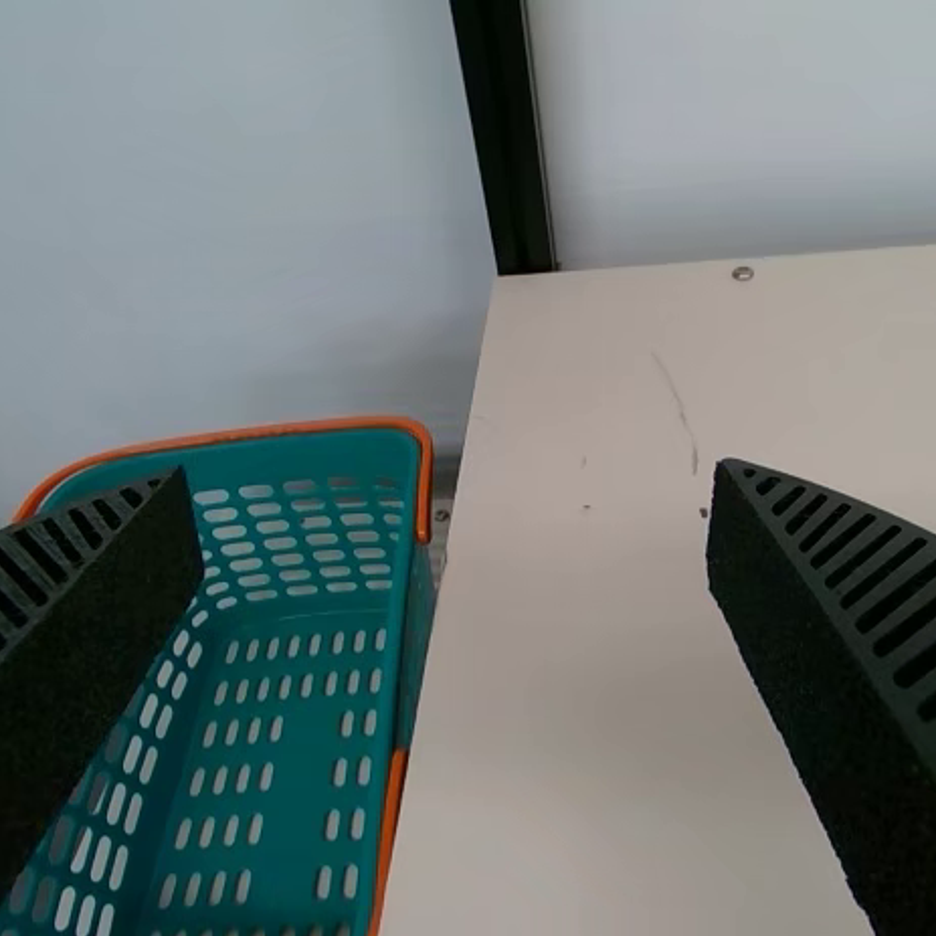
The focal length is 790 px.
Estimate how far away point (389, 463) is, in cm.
54.4
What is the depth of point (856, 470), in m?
0.40
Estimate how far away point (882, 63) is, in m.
0.49
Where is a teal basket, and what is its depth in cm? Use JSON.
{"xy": [215, 837], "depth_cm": 54.7}
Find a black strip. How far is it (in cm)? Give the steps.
Location: (494, 65)
Opposite edges: (475, 139), (537, 131)
Span in the image = √((537 - 475)² + (139 - 131)²) = 63 px
Real span ≈ 4.0 cm
Distance from the camera = focal length × real span / span in the image = 790 × 4.0 / 63 = 50.2 cm
